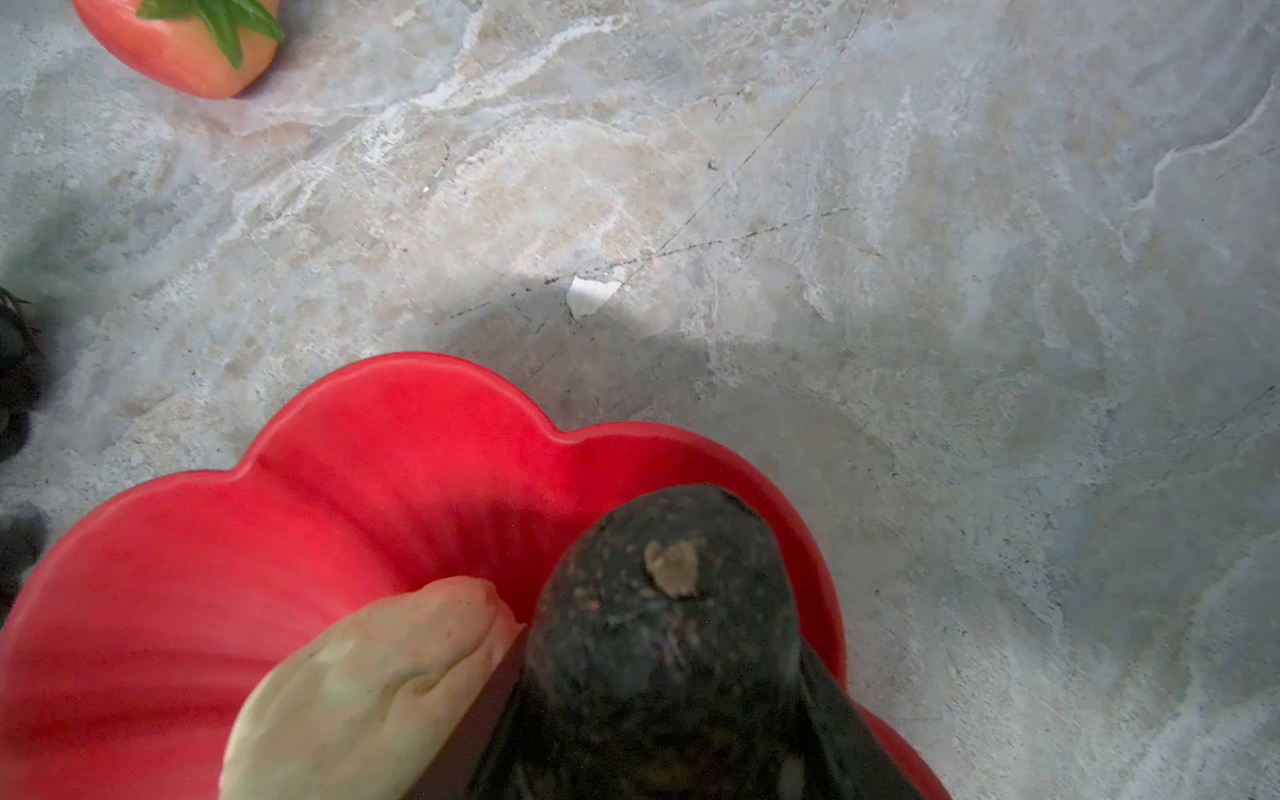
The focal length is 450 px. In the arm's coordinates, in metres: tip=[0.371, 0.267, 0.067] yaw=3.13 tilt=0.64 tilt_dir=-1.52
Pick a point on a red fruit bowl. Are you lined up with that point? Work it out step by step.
Red fruit bowl: pixel (411, 476)
Going straight down, the gripper lands at: (654, 651)
Offset right in the image ≈ -0.074 m
Offset up in the image ≈ 0.034 m
Image right, in the arm's axes = (cos(yaw), sin(yaw)) = (cos(3.13), sin(3.13)) = (-1.000, 0.012)
Image up, in the arm's axes = (-sin(yaw), cos(yaw)) = (-0.012, -1.000)
Move = offset right * image right + offset up * image up = -0.074 * (-1.000, 0.012) + 0.034 * (-0.012, -1.000) = (0.074, -0.035) m
Goal = tip + move = (0.371, 0.267) + (0.074, -0.035) = (0.445, 0.232) m
Distance to move = sqrt(0.074^2 + (-0.035)^2) = 0.082 m
Lined up (within 0.02 m)? 0.082 >= 0.02, so no
